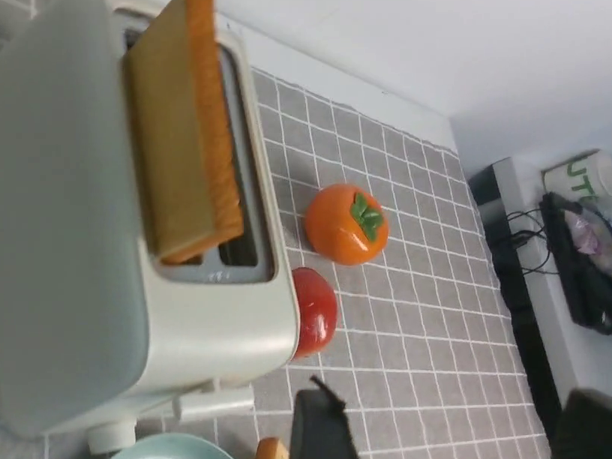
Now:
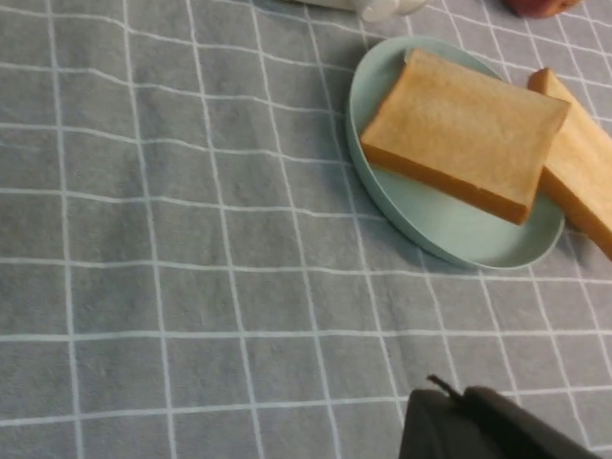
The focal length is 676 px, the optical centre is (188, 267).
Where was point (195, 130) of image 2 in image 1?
out of view
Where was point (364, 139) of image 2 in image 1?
out of view
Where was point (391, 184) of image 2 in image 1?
out of view
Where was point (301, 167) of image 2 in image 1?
out of view
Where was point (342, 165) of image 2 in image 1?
out of view
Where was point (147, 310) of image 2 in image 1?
out of view
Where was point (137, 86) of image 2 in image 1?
out of view
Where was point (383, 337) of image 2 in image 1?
out of view
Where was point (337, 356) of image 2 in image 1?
out of view
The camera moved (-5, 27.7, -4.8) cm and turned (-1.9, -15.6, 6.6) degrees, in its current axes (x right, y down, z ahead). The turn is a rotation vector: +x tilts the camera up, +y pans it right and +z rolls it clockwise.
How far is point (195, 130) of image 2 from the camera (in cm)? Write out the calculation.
Same point in image 1: out of view, so can't triangulate
Depth by eye ≈ 42.1 cm
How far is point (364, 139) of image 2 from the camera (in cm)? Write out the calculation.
Same point in image 1: out of view, so can't triangulate
Depth by eye ≈ 45.0 cm
